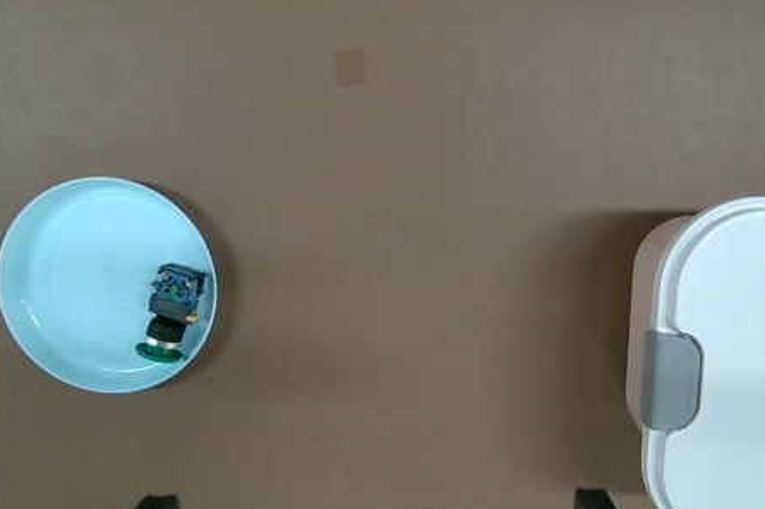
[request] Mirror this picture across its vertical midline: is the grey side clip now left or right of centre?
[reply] left
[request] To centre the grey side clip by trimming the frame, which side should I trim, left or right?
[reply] left
